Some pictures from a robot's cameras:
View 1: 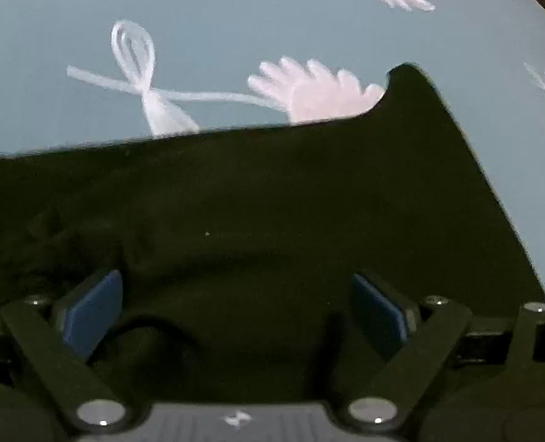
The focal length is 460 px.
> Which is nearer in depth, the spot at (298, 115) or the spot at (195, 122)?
spot at (195, 122)
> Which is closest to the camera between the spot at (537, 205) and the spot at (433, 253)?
spot at (433, 253)
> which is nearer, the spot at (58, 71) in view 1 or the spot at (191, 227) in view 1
spot at (191, 227) in view 1
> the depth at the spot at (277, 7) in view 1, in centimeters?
36.3
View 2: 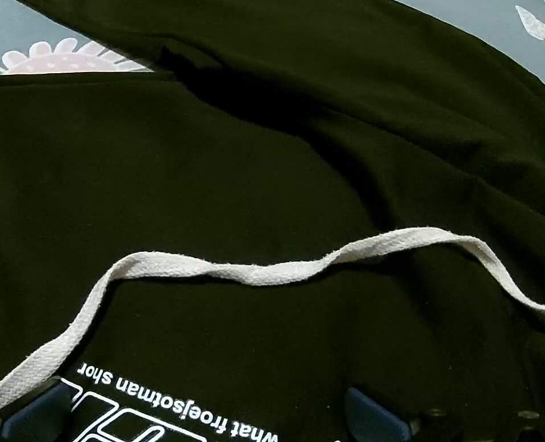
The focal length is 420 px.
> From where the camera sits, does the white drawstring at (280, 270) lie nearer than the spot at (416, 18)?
yep
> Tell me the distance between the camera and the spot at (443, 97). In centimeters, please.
26.5
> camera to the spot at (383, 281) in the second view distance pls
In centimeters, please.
16.7
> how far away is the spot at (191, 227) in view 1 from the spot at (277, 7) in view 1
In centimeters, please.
26.1
